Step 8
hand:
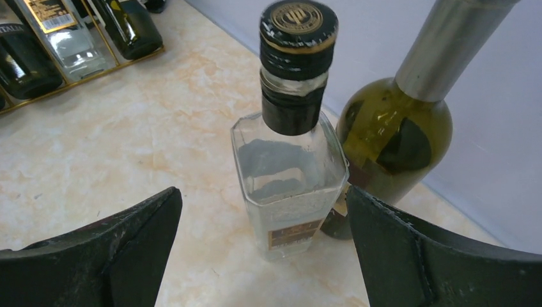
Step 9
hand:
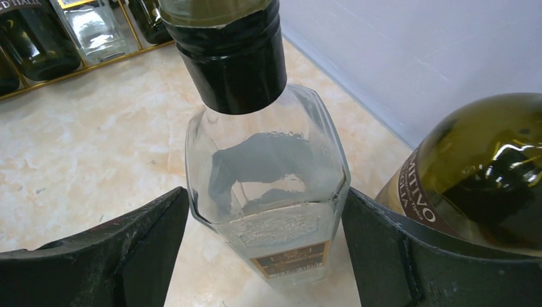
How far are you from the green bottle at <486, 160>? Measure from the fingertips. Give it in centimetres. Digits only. 10
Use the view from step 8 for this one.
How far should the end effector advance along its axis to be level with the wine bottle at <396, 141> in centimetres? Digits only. 3
